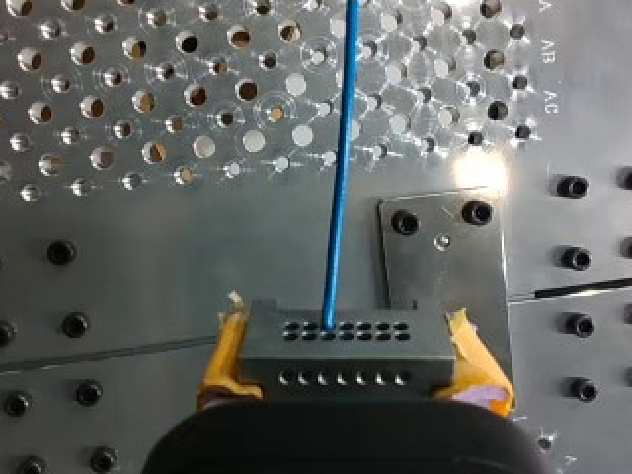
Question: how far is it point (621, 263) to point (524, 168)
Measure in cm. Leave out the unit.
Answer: 6.1

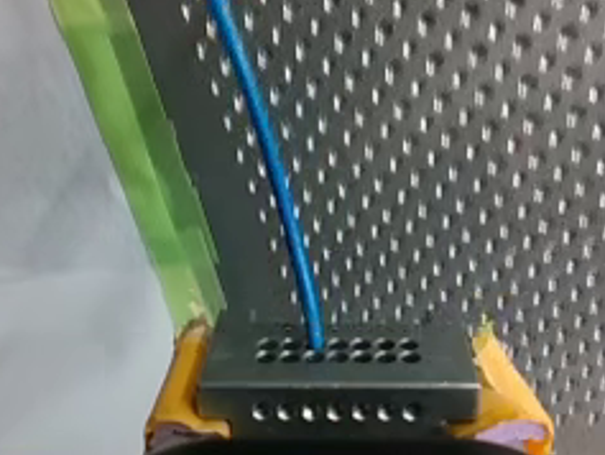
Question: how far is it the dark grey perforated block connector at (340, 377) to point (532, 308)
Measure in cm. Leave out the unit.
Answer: 34.8

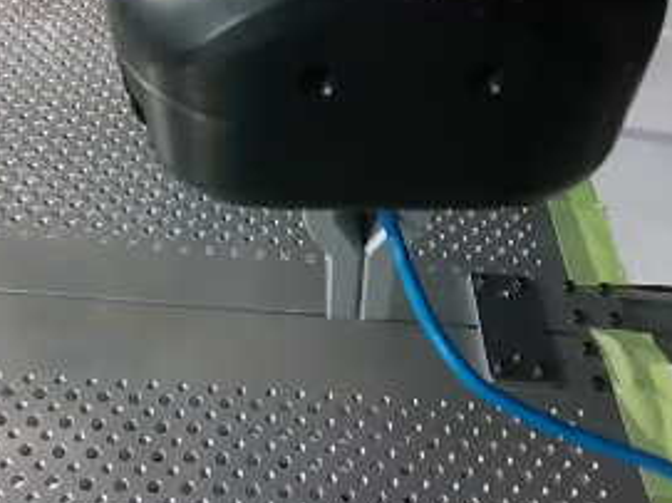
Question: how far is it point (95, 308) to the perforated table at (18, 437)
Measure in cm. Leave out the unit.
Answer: 10.7

